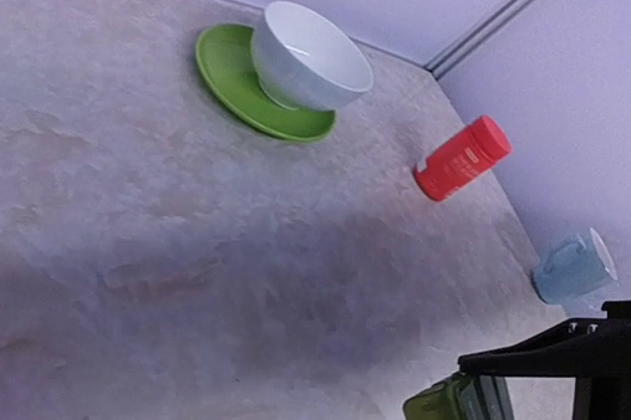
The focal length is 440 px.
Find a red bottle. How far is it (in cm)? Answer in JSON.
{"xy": [474, 150], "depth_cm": 43.5}
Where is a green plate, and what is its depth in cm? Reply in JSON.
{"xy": [225, 67], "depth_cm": 35.8}
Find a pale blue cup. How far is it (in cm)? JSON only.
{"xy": [576, 269], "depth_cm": 52.4}
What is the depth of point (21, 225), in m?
0.20
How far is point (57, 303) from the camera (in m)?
0.20
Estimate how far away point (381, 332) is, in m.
0.34
